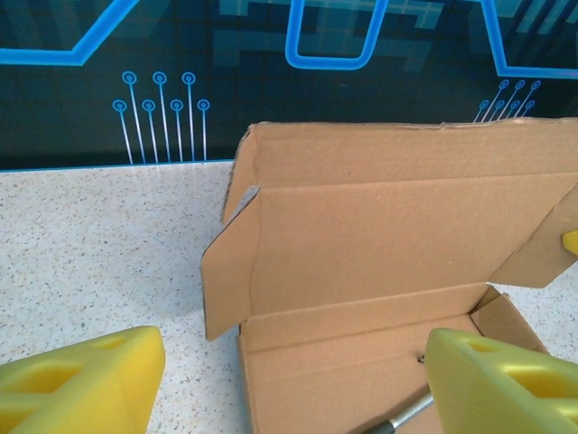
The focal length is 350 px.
How far to the left or right of where the gripper is pointing is the plain brown cardboard box at pixel (x=374, y=234)?
A. 5.9 centimetres to the right
B. 5.9 centimetres to the left

A. 5.9 centimetres to the right

Find the distance between the plain brown cardboard box at pixel (x=374, y=234) and the camera.
A. 26.1 centimetres
B. 50.6 centimetres

A. 26.1 centimetres

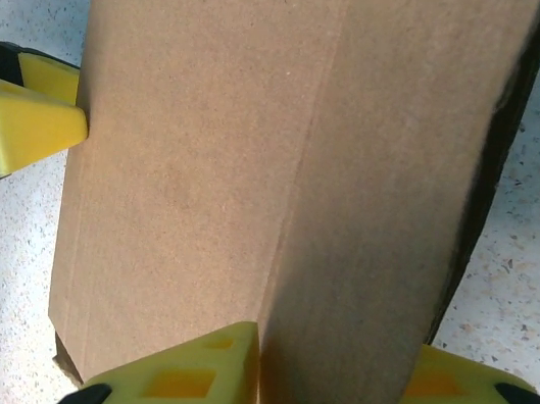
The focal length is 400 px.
How far to the left or right of where the gripper is pointing is the plain brown cardboard box at pixel (x=290, y=100)?

0.2 centimetres to the left

Find the distance between the plain brown cardboard box at pixel (x=290, y=100) and the camera.
A. 5.0 centimetres
B. 42.6 centimetres
C. 20.8 centimetres
D. 10.2 centimetres

D. 10.2 centimetres

